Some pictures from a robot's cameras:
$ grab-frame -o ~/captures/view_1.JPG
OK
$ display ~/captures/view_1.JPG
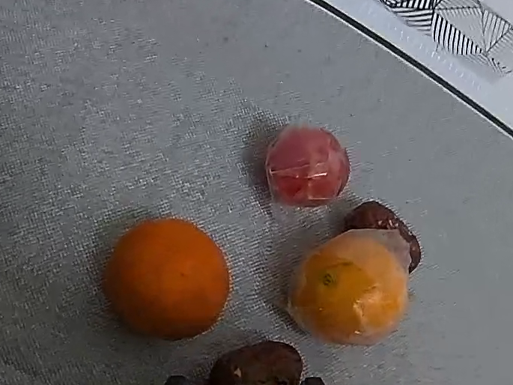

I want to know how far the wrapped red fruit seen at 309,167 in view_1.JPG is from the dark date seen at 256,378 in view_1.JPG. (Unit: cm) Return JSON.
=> {"value_cm": 7.5}
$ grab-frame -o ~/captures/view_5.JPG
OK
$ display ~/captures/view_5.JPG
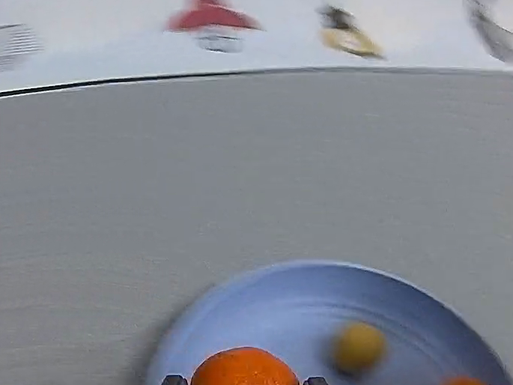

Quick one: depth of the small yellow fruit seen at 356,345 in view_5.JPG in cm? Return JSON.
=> {"value_cm": 27.5}
